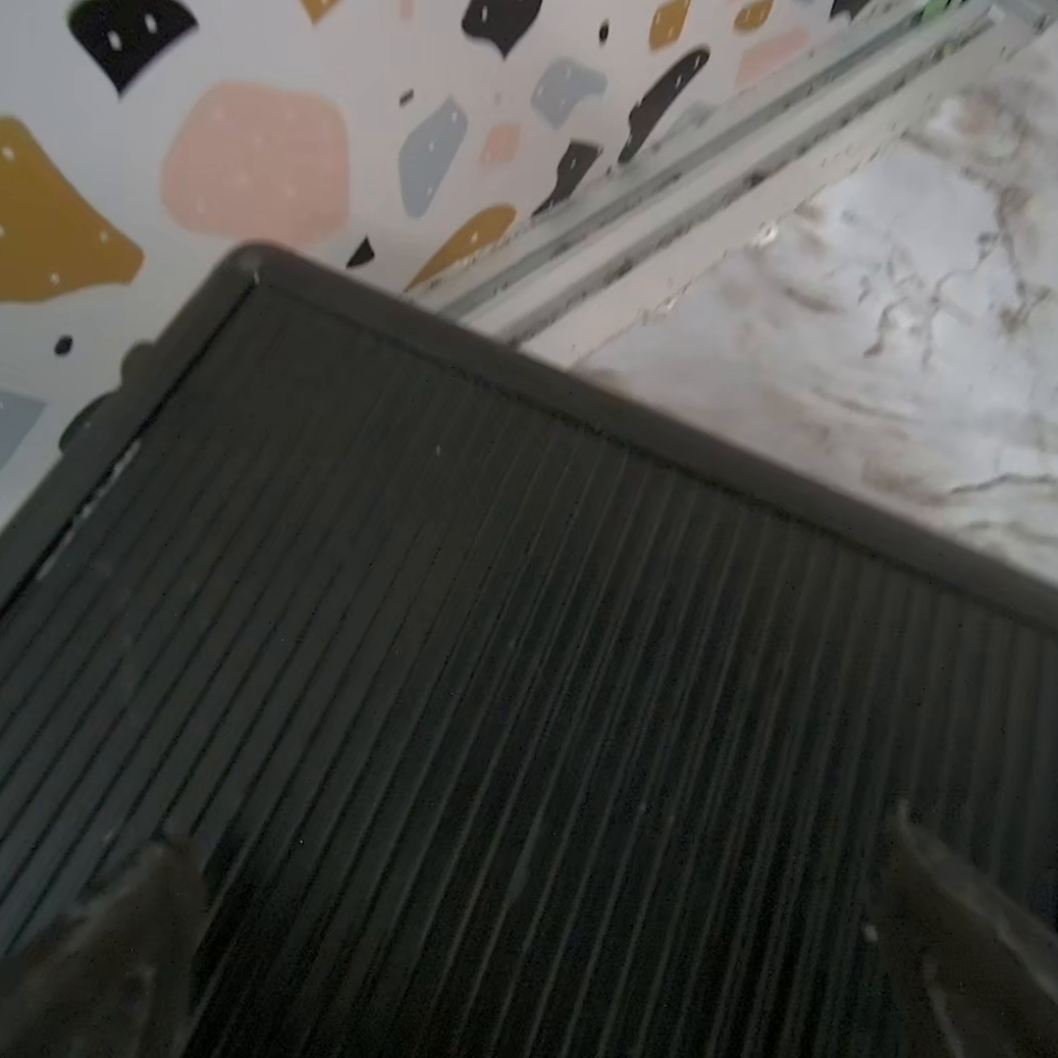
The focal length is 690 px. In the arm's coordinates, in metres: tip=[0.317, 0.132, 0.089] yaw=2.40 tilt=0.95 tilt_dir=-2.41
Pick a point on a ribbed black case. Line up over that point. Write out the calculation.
Ribbed black case: pixel (524, 685)
Where the gripper would land: (527, 862)
Offset right in the picture: about -0.001 m
Offset up in the picture: about 0.025 m
Picture right, in the arm's axes = (cos(yaw), sin(yaw)) = (cos(2.40), sin(2.40)) = (-0.737, 0.675)
Picture up, in the arm's axes = (-sin(yaw), cos(yaw)) = (-0.675, -0.737)
Move = offset right * picture right + offset up * picture up = -0.001 * (-0.737, 0.675) + 0.025 * (-0.675, -0.737) = (-0.016, -0.019) m
Goal = tip + move = (0.317, 0.132) + (-0.016, -0.019) = (0.301, 0.113) m
Length of the move = sqrt((-0.016)^2 + (-0.019)^2) = 0.025 m
Lined up to begin with (within 0.02 m)? 0.025 >= 0.02, so no
